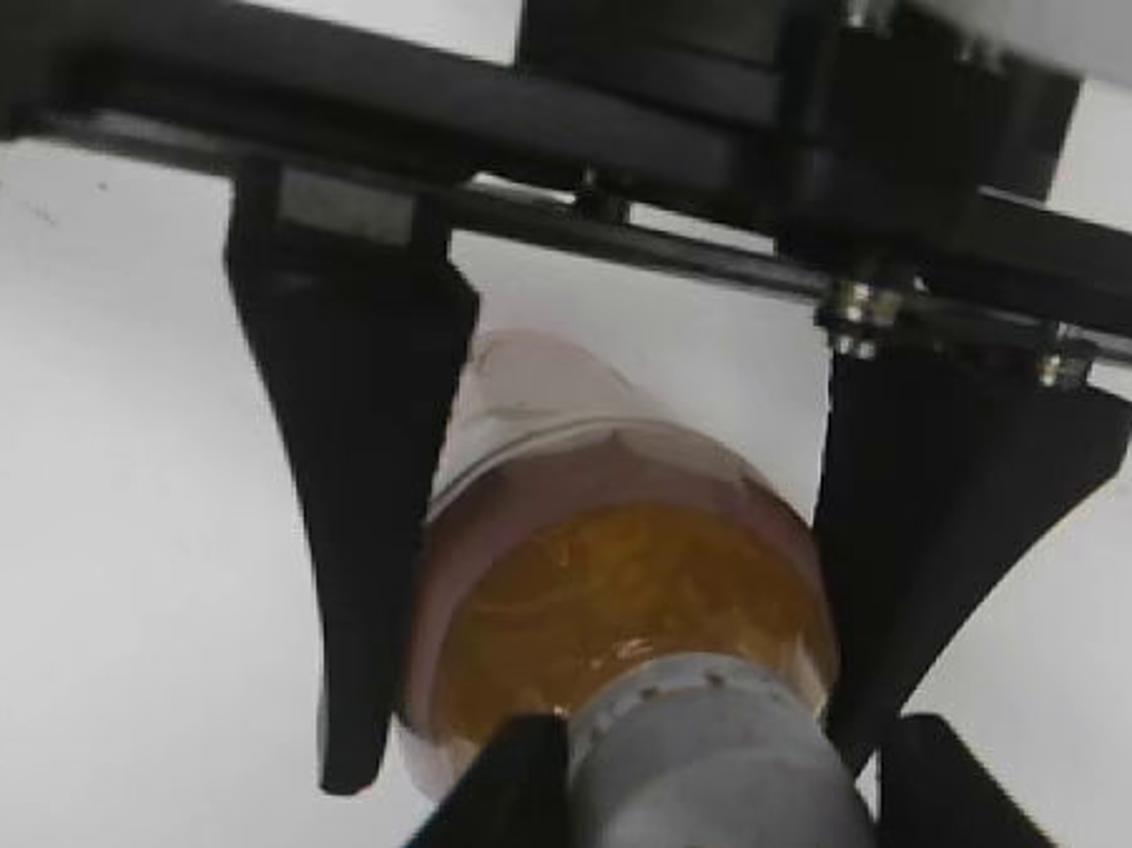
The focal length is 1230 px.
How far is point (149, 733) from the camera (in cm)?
30.2
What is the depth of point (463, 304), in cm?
12.6
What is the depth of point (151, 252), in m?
0.280
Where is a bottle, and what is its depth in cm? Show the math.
Location: (618, 583)
Opposite edges: (402, 722), (832, 635)
Apparent span = sqrt((832 - 402)**2 + (722 - 635)**2) = 439 px
Real span ~ 5.5 cm
Distance from the camera = focal length * real span / apparent span = 1230 * 5.5 / 439 = 15.4 cm
